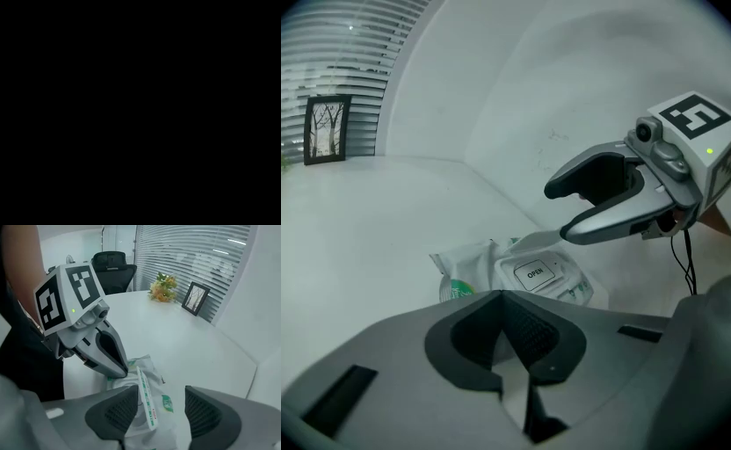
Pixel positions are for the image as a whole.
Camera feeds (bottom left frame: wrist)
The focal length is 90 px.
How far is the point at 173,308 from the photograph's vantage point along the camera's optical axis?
50.0 centimetres

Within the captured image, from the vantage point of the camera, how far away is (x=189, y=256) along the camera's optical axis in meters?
0.399

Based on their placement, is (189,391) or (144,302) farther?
(144,302)

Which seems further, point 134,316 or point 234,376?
point 134,316

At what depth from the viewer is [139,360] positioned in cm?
21.1

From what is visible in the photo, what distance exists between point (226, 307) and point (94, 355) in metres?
0.515

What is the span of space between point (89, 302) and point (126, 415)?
0.145 m

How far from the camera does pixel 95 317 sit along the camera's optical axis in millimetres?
148

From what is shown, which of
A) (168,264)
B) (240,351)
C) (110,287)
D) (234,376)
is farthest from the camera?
(110,287)

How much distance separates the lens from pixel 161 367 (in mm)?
231

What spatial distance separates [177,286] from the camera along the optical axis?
0.565 meters

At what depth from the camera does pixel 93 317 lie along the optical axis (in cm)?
14.5

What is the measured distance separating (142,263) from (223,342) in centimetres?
110.1

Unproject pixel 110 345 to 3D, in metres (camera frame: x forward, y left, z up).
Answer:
(0.189, 0.061, -0.016)

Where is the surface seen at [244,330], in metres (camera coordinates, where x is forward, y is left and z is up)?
(0.244, -0.441, 0.035)

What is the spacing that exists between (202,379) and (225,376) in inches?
3.62

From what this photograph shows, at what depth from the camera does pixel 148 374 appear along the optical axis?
180 mm

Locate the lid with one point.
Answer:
(146, 401)
